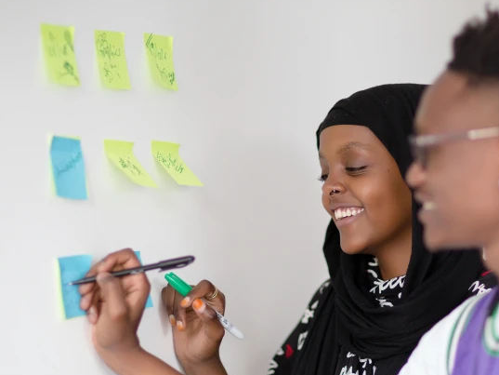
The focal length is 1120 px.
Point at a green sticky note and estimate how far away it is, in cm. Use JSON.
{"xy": [60, 54], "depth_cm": 139.1}
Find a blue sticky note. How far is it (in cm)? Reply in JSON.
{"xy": [68, 167], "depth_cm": 140.0}
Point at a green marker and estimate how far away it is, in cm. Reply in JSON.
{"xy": [185, 292], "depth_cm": 152.1}
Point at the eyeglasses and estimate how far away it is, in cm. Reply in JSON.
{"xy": [452, 137], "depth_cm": 125.5}
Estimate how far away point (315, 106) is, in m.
1.89
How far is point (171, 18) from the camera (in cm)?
156.5
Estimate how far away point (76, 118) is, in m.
1.42
